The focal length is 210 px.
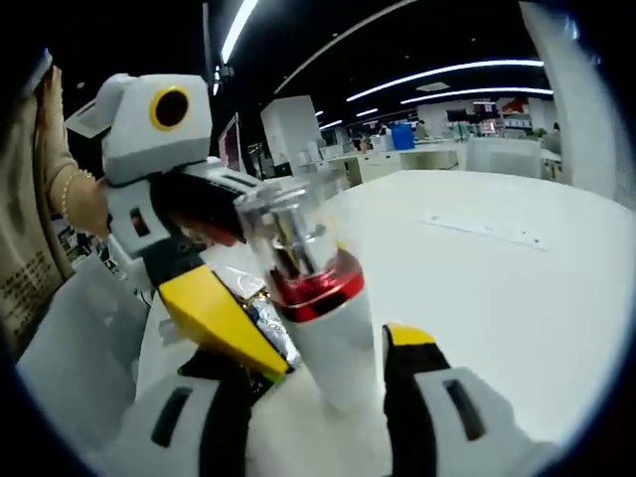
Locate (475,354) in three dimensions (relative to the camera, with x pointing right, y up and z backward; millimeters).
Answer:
(140, -103, -121)

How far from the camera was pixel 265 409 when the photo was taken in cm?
13.0

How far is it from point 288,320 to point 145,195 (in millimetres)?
102

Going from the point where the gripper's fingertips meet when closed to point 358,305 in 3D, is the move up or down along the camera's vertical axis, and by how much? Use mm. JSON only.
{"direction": "up", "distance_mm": 29}

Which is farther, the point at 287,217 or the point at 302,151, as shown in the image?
the point at 302,151

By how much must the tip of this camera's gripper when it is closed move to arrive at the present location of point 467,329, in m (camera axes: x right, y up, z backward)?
(0.135, -0.034, -0.020)

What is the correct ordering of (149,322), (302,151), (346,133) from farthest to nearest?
(346,133), (302,151), (149,322)

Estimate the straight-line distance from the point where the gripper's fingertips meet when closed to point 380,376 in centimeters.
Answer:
7.7

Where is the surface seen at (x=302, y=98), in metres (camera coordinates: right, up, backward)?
(-0.333, 3.362, -4.262)

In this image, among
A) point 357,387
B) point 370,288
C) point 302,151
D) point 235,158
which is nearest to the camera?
point 357,387

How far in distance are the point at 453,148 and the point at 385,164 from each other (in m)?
0.944

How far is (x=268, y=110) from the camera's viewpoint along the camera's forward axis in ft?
13.755

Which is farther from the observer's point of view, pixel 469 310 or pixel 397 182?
pixel 397 182

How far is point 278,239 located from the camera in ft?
0.228

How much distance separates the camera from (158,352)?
0.207m

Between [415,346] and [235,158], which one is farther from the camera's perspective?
[235,158]

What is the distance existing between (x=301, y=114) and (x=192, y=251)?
518.1 centimetres

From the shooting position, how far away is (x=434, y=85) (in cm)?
353.8

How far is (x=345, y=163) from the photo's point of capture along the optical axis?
12.228 feet

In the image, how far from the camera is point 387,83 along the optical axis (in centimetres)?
365.9

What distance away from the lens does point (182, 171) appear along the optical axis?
10.9 cm

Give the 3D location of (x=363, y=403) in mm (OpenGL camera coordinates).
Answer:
(37, -131, -122)

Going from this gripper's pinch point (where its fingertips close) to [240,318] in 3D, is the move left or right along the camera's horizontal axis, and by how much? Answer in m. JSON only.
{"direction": "left", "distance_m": 0.037}

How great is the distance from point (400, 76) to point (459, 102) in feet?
6.392

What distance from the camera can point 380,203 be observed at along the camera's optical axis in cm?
56.8

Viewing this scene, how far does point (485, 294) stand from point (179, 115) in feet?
1.040

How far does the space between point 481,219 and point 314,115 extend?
16.732ft
